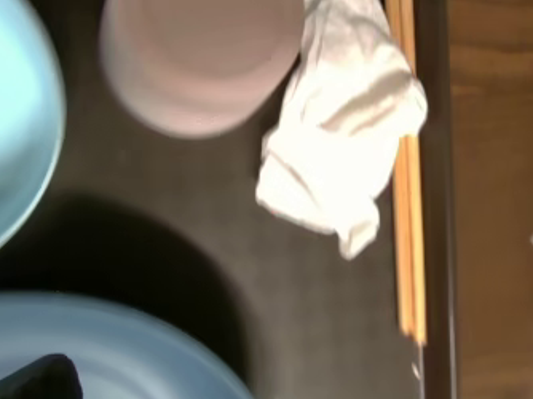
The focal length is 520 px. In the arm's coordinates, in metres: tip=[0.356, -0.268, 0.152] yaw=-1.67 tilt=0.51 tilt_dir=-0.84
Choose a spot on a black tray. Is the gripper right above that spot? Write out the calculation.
Black tray: at (150, 235)
Going straight down, the gripper lands at: (206, 239)
Error right in the image: about -0.024 m
Error up in the image: about 0.004 m
Image right, in the arm's axes = (cos(yaw), sin(yaw)) = (cos(-1.67), sin(-1.67)) = (-0.099, -0.995)
Image up, in the arm's axes = (-sin(yaw), cos(yaw)) = (0.995, -0.099)
Move = error right * image right + error up * image up = -0.024 * (-0.099, -0.995) + 0.004 * (0.995, -0.099) = (0.006, 0.023) m
Target = tip + move = (0.356, -0.268) + (0.006, 0.023) = (0.362, -0.245) m
Length of the move = sqrt(0.006^2 + 0.023^2) = 0.024 m
Lined up (within 0.02 m)? 0.024 >= 0.02, so no
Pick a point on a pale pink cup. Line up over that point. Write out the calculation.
Pale pink cup: at (203, 13)
Going straight down, the gripper lands at: (206, 239)
Error right in the image: about -0.011 m
Error up in the image: about 0.081 m
Image right, in the arm's axes = (cos(yaw), sin(yaw)) = (cos(-1.67), sin(-1.67)) = (-0.099, -0.995)
Image up, in the arm's axes = (-sin(yaw), cos(yaw)) = (0.995, -0.099)
Move = error right * image right + error up * image up = -0.011 * (-0.099, -0.995) + 0.081 * (0.995, -0.099) = (0.082, 0.003) m
Target = tip + move = (0.356, -0.268) + (0.082, 0.003) = (0.438, -0.265) m
Length of the move = sqrt(0.082^2 + 0.003^2) = 0.082 m
Lined up to begin with (within 0.02 m)? 0.082 >= 0.02, so no
